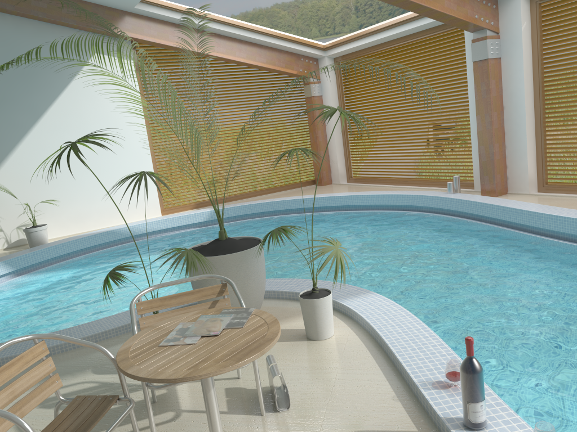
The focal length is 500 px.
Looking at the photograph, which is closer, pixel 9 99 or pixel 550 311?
pixel 550 311

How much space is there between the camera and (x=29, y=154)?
936cm

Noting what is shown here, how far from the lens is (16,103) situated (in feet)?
30.1

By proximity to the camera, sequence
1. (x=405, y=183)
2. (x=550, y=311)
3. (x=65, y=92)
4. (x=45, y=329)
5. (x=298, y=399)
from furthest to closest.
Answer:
(x=405, y=183) → (x=65, y=92) → (x=45, y=329) → (x=550, y=311) → (x=298, y=399)

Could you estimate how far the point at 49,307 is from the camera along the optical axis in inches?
244

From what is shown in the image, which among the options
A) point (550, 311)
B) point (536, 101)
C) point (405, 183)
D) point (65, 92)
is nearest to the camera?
point (550, 311)

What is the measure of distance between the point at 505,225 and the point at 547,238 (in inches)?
35.9

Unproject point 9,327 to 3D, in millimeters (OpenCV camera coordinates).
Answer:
(-3157, 1265, 5650)

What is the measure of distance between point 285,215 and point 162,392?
24.3 feet

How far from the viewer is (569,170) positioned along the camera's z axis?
25.7 feet

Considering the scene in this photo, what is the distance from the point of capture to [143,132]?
10.4 m

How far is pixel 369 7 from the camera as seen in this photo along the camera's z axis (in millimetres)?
16267

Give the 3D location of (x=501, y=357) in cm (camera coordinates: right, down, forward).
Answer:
(153, 102, 359)

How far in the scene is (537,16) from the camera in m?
7.51

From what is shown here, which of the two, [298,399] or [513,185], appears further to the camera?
[513,185]

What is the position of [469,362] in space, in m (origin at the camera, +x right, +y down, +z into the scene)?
(0.82, 0.67, 2.27)

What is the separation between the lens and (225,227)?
10.0m

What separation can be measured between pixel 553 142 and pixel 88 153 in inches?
484

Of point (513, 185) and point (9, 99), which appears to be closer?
point (513, 185)

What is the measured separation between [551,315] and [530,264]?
56.2 inches

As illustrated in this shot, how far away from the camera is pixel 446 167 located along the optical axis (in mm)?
16168

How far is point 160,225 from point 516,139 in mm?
6650

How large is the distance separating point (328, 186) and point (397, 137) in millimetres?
2151
